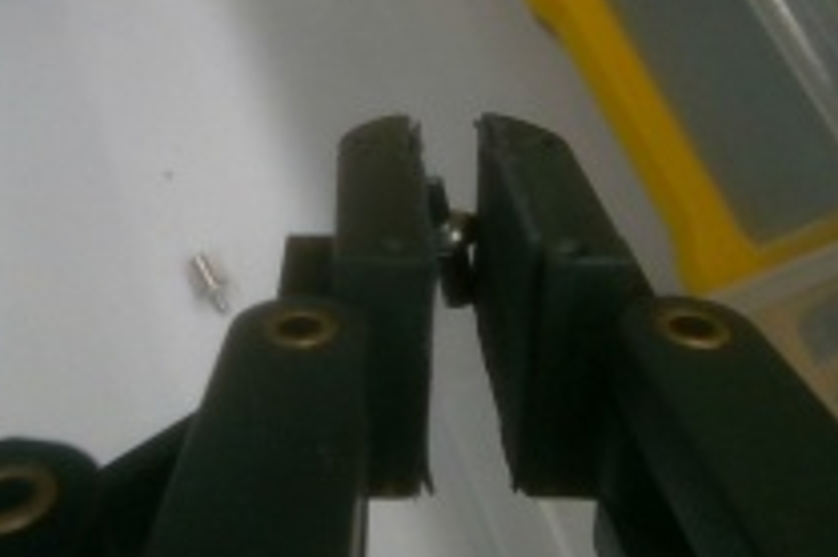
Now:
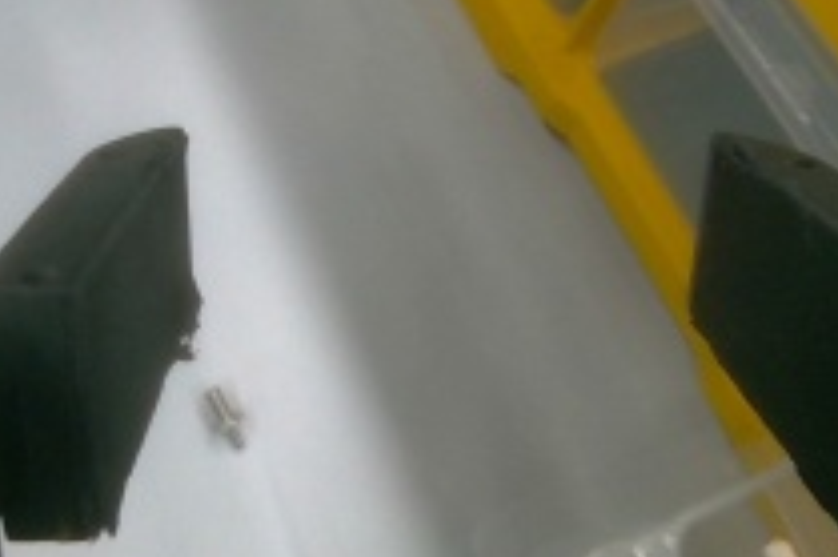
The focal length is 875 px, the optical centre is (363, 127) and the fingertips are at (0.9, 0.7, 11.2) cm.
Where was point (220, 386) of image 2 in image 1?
[205, 253]
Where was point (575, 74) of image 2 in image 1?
out of view
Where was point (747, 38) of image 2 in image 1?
out of view
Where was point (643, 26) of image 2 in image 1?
out of view
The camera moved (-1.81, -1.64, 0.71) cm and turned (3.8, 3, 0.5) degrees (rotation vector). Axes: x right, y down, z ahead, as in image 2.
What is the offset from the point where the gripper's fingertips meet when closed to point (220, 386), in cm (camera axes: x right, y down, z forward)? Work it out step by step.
In image 1: (205, 253)
Lens distortion: small
Corrected for the turn = (205, 253) rotated by (-3.8, -3, -0.5) degrees = (156, 316)
Shift in y = 316 − 386 = -70 px
Pixels from centre = 316 − 127 = 189 px
Depth = (focal length × move down − pixels from centre × move ahead) / shift = (875 × (-1.64) − 189 × 0.71) / (-70) = (-1435 − 134.19) / (-70) = -1569.19 / (-70) = 22.4 cm
Right of the camera = (x − centre x) × depth / focal length = (220 − 363) × 22.4 / 875 = -3.7 cm
Down from the camera = (y − centre y) × depth / focal length = (386 − 127) × 22.4 / 875 = 6.6 cm
Offset = (right, down, depth) − fingertips = (-3.7, 6.6, 22.4) − (0.9, 0.7, 11.2) = (-4.6, 5.9, 11.2) cm
If I closed now, would that point be between the fingertips? no
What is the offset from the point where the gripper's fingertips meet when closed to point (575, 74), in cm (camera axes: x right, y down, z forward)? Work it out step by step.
In image 1: out of view, so can't triangulate
Estimated depth ≈ 27.2 cm
Right of the camera = (x − centre x) × depth / focal length = (575 − 363) × 27.2 / 875 = 6.6 cm
Down from the camera = (y − centre y) × depth / focal length = (74 − 127) × 27.2 / 875 = -1.6 cm
Offset = (right, down, depth) − fingertips = (6.6, -1.6, 27.2) − (0.9, 0.7, 11.2) = (5.7, -2.3, 16.0) cm
If I closed now, would that point be between the fingertips? no
